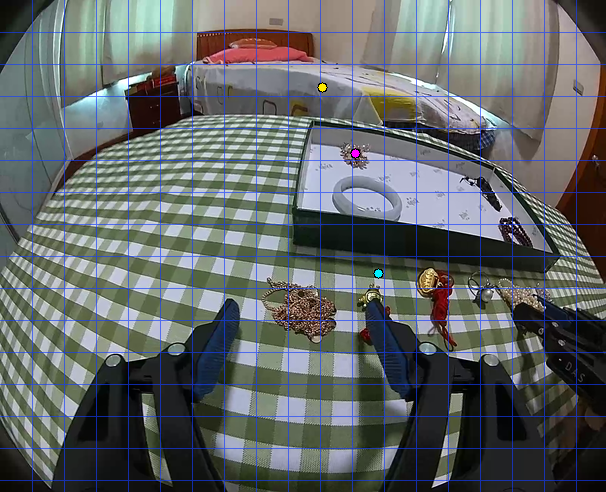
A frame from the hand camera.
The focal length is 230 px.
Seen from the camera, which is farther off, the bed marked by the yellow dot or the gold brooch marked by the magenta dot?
bed
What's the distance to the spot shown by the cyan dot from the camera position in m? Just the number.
0.165
